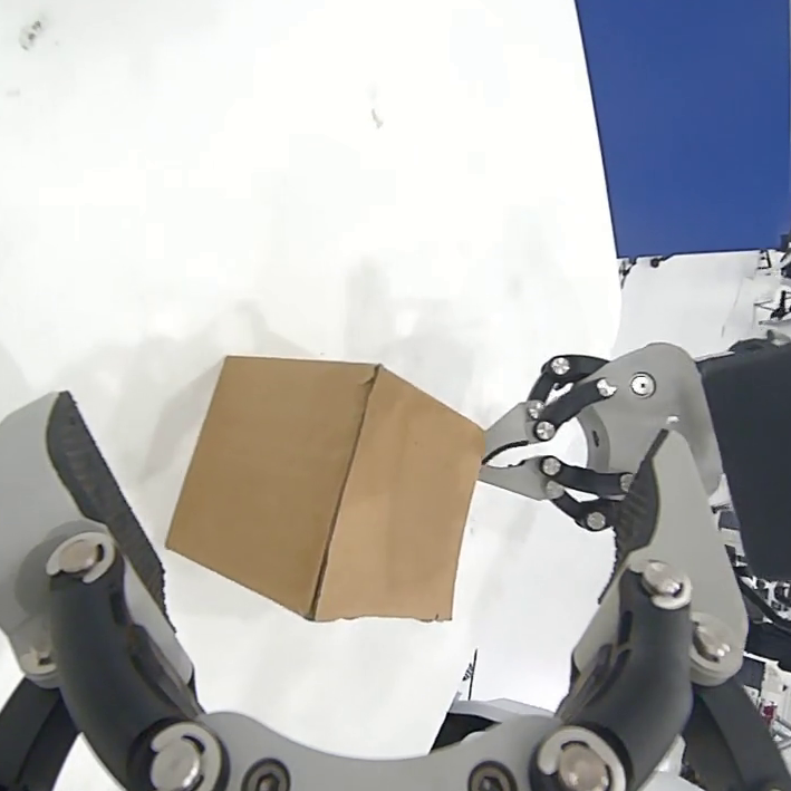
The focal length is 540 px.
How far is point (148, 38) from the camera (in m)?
0.178
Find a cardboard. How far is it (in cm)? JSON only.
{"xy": [329, 485], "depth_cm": 16.4}
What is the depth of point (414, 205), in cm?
30.1
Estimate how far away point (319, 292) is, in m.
0.253
